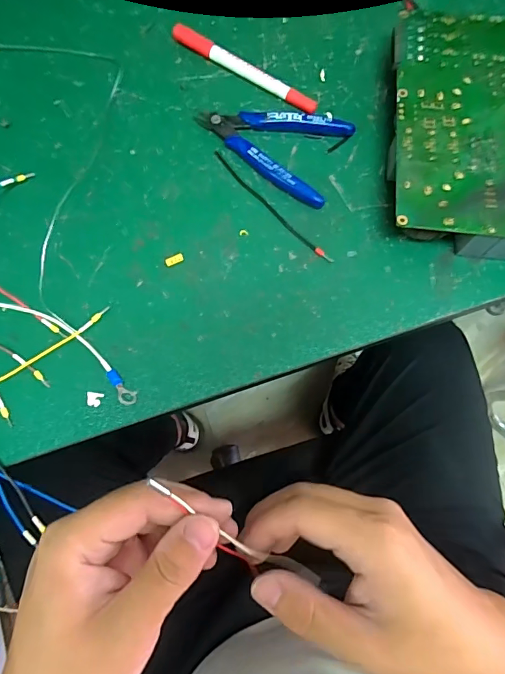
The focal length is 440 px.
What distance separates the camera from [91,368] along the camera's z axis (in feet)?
0.970

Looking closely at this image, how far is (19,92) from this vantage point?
1.181 feet

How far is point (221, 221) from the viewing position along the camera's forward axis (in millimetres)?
334

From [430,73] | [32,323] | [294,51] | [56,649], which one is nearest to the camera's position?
[56,649]

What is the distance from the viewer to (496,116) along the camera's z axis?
323mm

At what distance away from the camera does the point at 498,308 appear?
1143 mm

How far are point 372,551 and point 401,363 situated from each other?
0.341 metres

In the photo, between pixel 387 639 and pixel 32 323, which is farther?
pixel 32 323

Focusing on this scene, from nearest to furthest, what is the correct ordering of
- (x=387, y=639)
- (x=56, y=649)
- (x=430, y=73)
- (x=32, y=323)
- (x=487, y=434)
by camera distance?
(x=56, y=649)
(x=387, y=639)
(x=32, y=323)
(x=430, y=73)
(x=487, y=434)

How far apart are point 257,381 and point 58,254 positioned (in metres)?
0.174

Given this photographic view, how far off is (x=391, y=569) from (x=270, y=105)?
34.5 centimetres

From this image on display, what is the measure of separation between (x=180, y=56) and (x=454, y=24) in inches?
8.86

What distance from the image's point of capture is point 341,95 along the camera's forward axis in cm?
36.9

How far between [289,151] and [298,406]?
77.6cm

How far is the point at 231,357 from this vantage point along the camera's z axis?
1.000ft

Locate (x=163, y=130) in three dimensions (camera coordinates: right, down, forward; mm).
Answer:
(-72, -167, 354)

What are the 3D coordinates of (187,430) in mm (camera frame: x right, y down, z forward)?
(-143, 205, 958)

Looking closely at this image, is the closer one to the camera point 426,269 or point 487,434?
point 426,269

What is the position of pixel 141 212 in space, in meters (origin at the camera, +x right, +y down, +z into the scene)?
(-0.084, -0.094, 0.333)

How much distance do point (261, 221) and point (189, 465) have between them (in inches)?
31.51

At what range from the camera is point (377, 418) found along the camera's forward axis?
519mm

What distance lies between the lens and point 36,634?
0.606 feet

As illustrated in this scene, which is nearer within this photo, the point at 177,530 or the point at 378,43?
the point at 177,530
